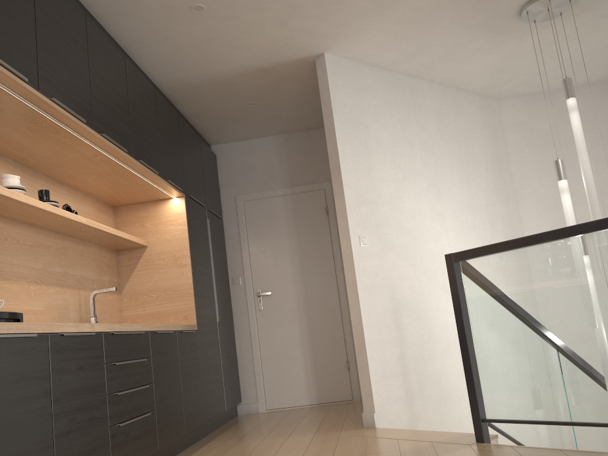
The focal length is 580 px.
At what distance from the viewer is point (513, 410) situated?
2.91m

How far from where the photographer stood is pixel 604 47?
4.89m

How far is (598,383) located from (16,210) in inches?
119

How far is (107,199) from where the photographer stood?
4.50 m

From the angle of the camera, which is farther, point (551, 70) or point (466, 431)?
point (551, 70)

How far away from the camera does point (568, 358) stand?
270 centimetres

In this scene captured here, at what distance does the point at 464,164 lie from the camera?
517cm

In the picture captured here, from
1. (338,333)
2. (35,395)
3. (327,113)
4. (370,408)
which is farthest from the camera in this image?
(338,333)

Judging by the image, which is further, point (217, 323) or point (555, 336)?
point (217, 323)

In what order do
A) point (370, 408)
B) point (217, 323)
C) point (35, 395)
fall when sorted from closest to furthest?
point (35, 395) < point (370, 408) < point (217, 323)

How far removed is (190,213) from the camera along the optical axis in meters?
4.79

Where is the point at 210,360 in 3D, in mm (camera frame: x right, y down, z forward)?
(-760, 1074, 4739)

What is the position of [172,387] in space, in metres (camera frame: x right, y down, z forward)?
(-0.86, 1.04, 3.80)

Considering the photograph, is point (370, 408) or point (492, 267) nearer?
point (492, 267)

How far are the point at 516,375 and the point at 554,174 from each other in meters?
3.24

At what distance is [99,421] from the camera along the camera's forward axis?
2772 mm

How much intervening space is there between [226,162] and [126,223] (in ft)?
5.16

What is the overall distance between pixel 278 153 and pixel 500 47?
2.34m

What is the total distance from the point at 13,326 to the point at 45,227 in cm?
152

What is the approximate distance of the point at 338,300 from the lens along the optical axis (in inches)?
222

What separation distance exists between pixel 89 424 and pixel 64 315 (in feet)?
4.07

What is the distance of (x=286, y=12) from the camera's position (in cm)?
375

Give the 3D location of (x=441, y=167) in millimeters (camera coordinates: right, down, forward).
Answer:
(1159, -510, 4946)
